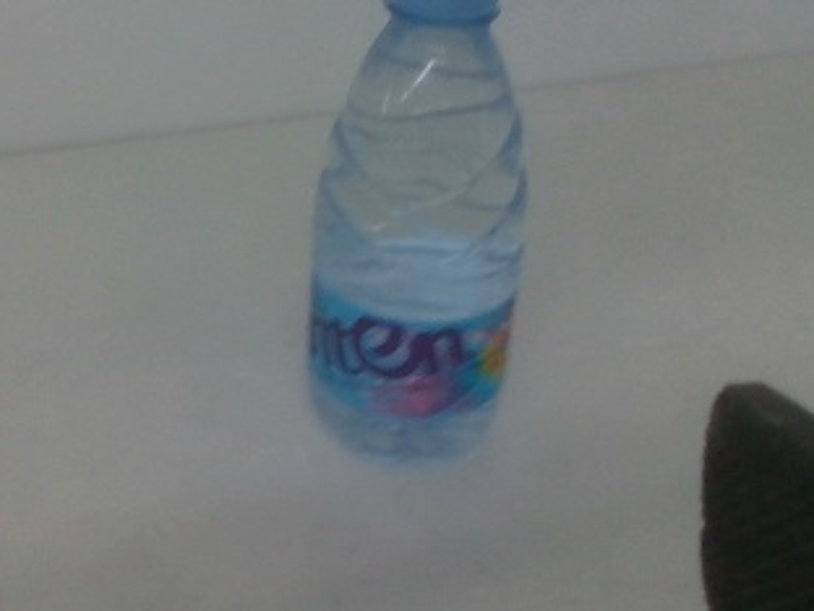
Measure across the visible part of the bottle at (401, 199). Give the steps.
Real size ~ 6.1 cm
Edge pixels: (318, 195), (524, 206)
Size in pixels = sqrt((524 - 318)**2 + (206 - 195)**2) = 206 px
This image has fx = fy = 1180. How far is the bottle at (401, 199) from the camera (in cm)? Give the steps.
Distance from the camera = focal length * real size / size in pixels = 1180 * 6.1 / 206 = 34.9 cm
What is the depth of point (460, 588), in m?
0.335
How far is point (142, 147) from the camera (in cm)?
56.8
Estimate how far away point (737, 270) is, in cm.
49.0
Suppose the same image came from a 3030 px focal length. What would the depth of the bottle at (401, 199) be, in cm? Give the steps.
Distance from the camera = focal length * real size / size in pixels = 3030 * 6.1 / 206 = 89.7 cm
